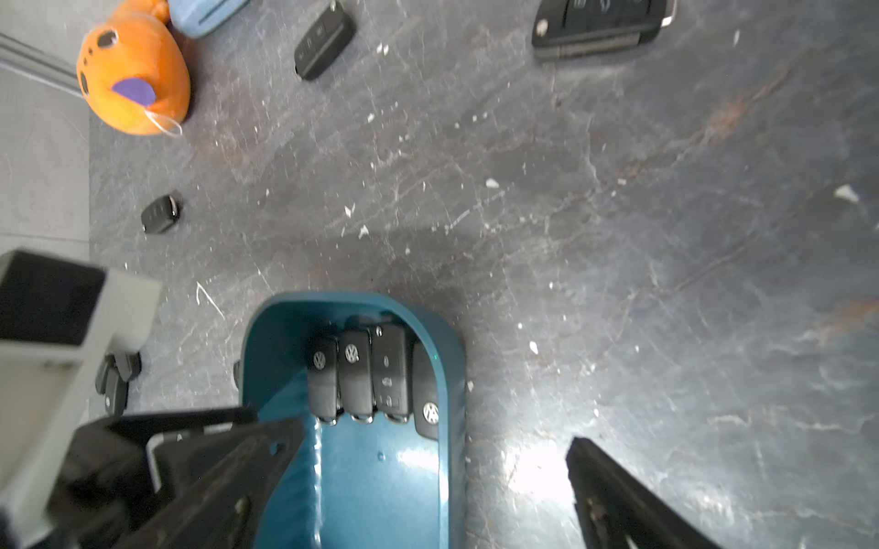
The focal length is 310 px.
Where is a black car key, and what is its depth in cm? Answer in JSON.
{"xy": [328, 37], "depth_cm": 26.0}
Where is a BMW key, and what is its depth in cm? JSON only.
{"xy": [578, 27], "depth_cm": 17.2}
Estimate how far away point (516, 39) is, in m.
0.206
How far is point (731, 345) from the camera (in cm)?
15.4
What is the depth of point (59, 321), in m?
0.114
